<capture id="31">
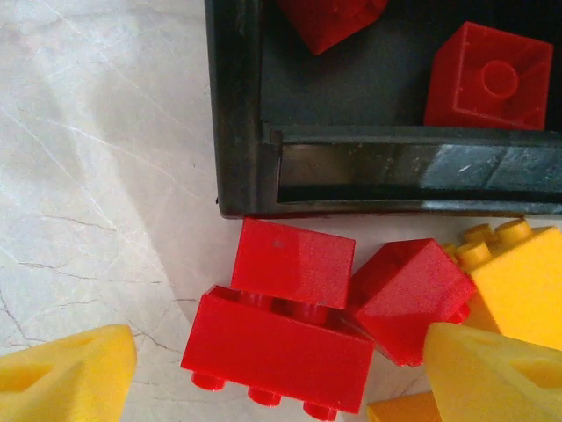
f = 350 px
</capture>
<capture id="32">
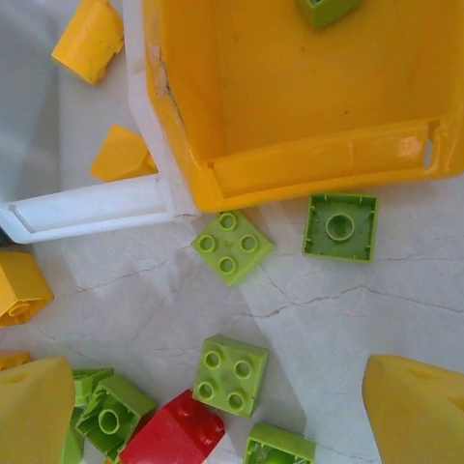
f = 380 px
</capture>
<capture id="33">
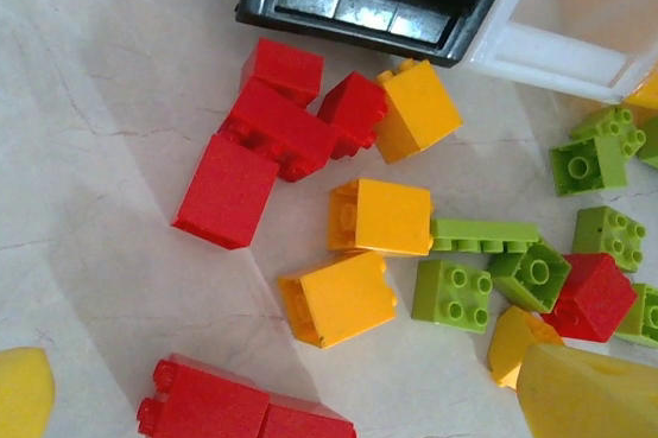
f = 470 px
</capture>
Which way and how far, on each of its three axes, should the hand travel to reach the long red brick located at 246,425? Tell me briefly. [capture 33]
Travel 14mm to the left, 84mm down and 52mm forward.
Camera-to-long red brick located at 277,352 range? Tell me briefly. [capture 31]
89mm, roughly.
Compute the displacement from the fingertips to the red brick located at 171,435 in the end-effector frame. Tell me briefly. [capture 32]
Go 21mm to the left, 98mm down and 54mm forward.
